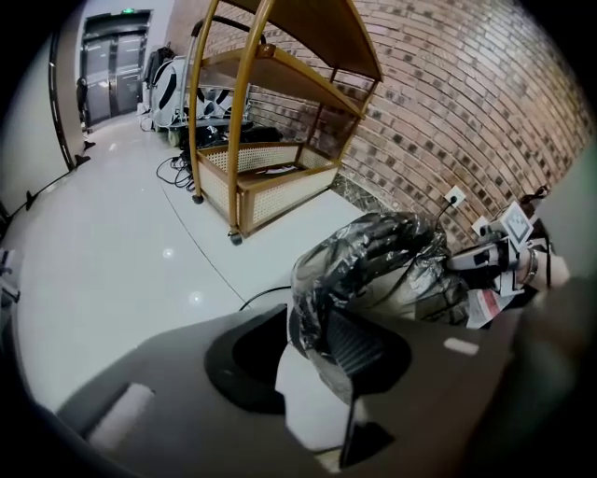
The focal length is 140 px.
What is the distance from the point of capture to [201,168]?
36.8 centimetres

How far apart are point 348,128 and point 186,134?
948 millimetres

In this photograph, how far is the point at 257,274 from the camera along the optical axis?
0.38m

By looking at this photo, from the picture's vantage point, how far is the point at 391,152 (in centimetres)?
59.9

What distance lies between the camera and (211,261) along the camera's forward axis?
1.156 ft

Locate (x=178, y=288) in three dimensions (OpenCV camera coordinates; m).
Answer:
(-0.310, 0.129, 0.276)

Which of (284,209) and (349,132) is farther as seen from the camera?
(349,132)

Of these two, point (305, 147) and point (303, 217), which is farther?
point (305, 147)

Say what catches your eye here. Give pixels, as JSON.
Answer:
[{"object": "wastebasket", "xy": [410, 292]}]

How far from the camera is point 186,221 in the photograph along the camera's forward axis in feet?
1.32

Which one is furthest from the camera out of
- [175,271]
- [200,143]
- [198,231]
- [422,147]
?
[200,143]

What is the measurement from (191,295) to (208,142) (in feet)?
2.59

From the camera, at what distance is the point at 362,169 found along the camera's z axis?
732 mm

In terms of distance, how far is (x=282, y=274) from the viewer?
0.40 metres

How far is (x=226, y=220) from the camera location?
46.0cm

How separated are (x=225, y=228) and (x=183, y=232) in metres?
0.14

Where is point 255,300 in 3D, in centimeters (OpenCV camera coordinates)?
(-12.0, 16.2, 33.1)

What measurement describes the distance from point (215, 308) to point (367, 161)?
3.008 ft
